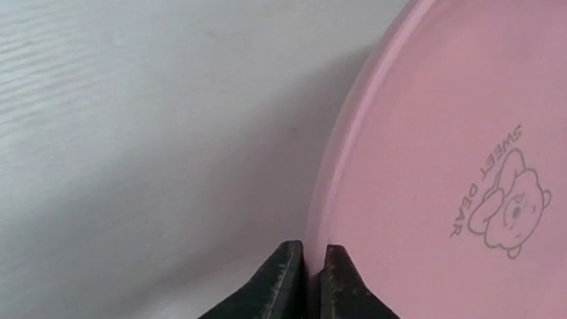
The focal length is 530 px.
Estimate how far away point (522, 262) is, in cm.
20.2
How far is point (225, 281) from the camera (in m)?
0.23
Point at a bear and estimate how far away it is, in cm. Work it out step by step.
Position in the image: (506, 216)
Edges: (486, 243), (530, 168)
Apparent span = sqrt((530 - 486)^2 + (243 - 168)^2) = 87 px
Physical span ≈ 3.1 cm
Depth = focal length * physical span / apparent span = 530 * 3.1 / 87 = 18.9 cm
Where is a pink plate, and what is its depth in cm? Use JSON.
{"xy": [521, 163], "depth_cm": 18.7}
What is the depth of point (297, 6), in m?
0.24
